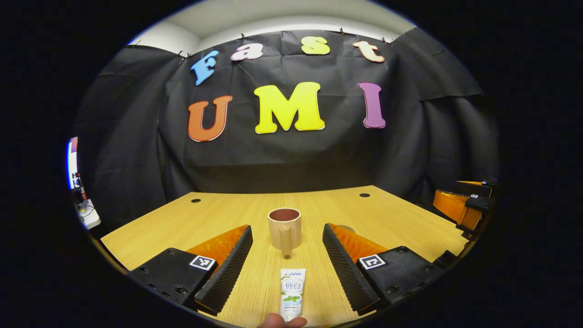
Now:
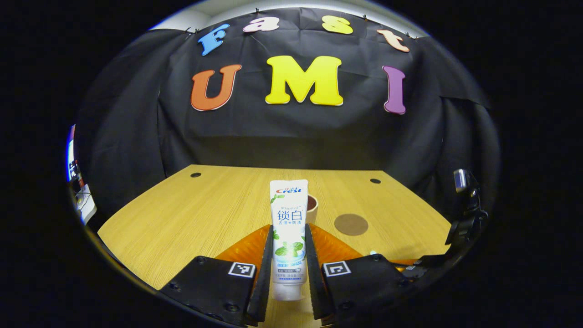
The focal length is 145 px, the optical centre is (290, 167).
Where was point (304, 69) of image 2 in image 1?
[287, 97]
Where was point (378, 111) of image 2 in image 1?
[359, 128]
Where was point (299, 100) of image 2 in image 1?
[285, 128]
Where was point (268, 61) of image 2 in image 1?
[255, 91]
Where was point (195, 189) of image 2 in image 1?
[194, 213]
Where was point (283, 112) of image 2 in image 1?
[272, 140]
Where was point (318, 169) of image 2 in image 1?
[310, 190]
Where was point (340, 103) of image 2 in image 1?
[322, 126]
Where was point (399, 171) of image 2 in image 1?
[388, 183]
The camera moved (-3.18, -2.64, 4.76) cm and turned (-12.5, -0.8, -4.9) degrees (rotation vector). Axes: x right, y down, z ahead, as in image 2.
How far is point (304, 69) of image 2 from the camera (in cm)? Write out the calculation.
In image 1: (287, 97)
Lens distortion: too large to triangulate
Estimated depth ≈ 52.3 cm
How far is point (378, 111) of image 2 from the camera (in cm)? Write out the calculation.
In image 1: (359, 128)
Lens distortion: too large to triangulate
Estimated depth ≈ 55.9 cm
